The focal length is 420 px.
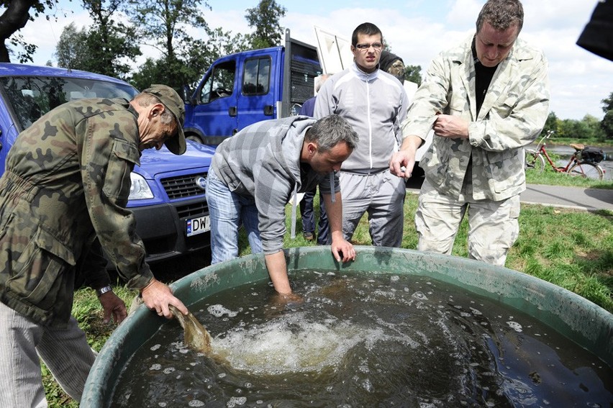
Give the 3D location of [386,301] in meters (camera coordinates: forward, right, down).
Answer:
(2.34, 0.44, 0.54)

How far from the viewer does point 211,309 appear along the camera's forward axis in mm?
2189

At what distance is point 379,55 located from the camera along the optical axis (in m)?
3.53

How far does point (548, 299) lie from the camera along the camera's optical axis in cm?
206

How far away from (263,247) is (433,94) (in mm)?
1416

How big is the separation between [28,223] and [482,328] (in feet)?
6.60

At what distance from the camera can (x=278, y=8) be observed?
119 feet

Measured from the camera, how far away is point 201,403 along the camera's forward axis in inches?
59.2

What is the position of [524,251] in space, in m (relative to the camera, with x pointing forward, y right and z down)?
(4.66, 2.40, 0.52)

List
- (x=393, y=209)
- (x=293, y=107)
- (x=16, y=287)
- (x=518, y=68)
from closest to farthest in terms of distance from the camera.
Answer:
1. (x=16, y=287)
2. (x=518, y=68)
3. (x=393, y=209)
4. (x=293, y=107)

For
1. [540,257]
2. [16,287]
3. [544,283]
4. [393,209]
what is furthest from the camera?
[540,257]

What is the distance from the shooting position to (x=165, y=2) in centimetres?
1930

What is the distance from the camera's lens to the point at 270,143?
7.98ft

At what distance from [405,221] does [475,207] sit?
3.03m

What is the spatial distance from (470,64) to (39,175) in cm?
237

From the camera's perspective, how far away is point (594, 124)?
164ft

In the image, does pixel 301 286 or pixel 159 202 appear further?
pixel 159 202

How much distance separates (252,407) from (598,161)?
1513cm

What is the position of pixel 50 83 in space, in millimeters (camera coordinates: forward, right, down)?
(4074, -2464, -1165)

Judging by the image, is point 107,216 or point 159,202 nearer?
point 107,216

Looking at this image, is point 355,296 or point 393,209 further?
point 393,209

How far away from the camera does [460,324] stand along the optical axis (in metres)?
2.10

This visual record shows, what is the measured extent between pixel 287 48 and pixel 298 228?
351cm
